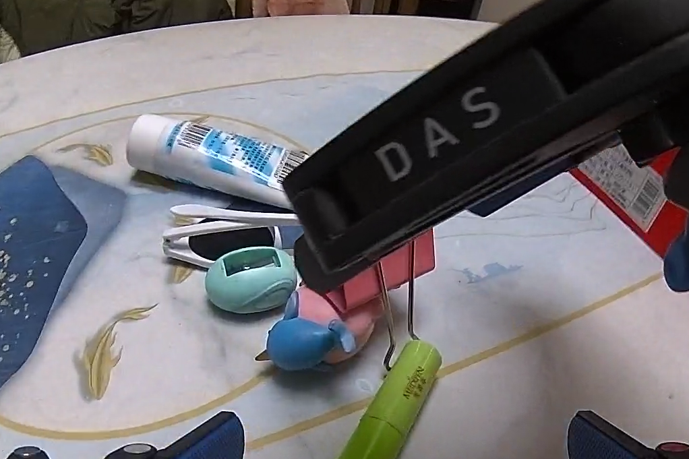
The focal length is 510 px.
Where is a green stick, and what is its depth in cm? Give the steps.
Position in the image: (375, 440)
Endpoints: (359, 419), (405, 444)
Size in the image = sqrt((405 - 359)**2 + (444 - 419)**2) = 52 px
True size ~ 1.9 cm
Depth = focal length * true size / size in the image = 510 * 1.9 / 52 = 18.6 cm
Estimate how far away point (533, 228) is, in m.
0.30
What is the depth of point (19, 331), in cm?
18.1
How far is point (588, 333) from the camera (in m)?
0.25
